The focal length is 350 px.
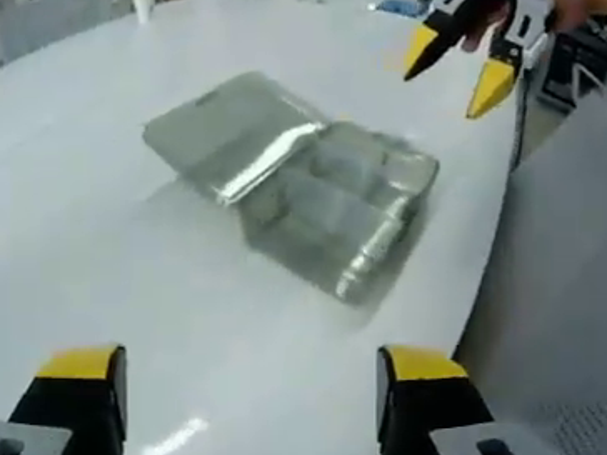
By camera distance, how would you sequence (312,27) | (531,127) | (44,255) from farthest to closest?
(531,127) > (312,27) > (44,255)

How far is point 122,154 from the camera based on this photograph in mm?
376

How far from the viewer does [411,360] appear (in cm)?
10.2

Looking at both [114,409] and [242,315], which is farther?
[242,315]

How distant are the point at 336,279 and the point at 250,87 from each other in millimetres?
228

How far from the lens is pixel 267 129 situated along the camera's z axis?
13.46 inches

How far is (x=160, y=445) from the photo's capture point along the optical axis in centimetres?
17.9

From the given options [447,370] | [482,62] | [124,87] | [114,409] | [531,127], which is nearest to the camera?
[114,409]

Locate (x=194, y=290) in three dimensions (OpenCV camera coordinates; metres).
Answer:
(-0.083, 0.050, 0.261)

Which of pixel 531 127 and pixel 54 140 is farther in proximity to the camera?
pixel 531 127

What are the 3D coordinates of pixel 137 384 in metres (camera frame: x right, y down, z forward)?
(-0.107, 0.110, 0.205)

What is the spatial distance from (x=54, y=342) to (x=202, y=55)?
0.579m

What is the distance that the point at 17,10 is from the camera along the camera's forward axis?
63.9 cm

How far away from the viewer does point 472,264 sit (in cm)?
29.7

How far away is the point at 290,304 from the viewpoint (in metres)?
0.262

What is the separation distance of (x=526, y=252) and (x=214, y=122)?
33.1 cm

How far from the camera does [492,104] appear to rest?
0.208 m

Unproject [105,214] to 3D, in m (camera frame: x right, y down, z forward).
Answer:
(-0.193, -0.011, 0.309)

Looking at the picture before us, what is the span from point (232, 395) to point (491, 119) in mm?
526

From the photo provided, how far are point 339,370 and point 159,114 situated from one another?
40.3 centimetres

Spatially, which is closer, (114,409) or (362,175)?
(114,409)

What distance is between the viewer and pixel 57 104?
1.554 ft

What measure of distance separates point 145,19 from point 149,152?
72.8cm
